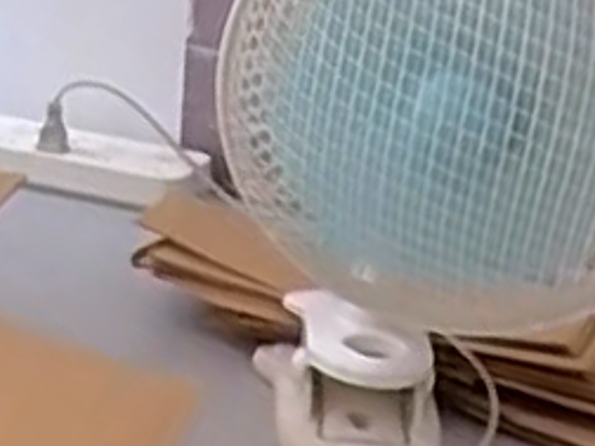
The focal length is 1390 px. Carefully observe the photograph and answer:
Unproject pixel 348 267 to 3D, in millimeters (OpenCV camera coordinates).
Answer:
(25, 22, 690)

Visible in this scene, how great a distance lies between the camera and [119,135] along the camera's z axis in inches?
41.69

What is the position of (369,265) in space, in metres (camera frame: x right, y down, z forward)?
(0.035, 0.021, 0.687)

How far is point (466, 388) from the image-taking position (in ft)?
2.506

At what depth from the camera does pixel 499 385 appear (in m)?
0.752

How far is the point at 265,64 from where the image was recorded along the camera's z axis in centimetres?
62.1

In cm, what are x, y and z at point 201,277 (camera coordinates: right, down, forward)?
(-5.7, 3.2, 82.4)

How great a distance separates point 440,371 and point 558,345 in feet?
0.212

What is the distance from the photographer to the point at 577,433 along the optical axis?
0.743m

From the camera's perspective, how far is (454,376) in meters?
0.763

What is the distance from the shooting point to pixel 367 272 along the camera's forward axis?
0.690 meters

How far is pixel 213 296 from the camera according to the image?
0.820m

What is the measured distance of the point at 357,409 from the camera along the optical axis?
28.87 inches

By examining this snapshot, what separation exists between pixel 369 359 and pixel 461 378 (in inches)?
3.71
